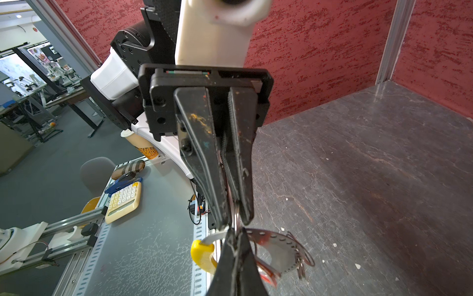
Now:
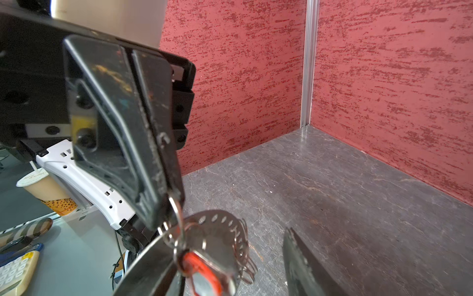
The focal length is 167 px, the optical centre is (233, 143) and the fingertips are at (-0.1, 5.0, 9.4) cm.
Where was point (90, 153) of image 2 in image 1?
[188, 156]
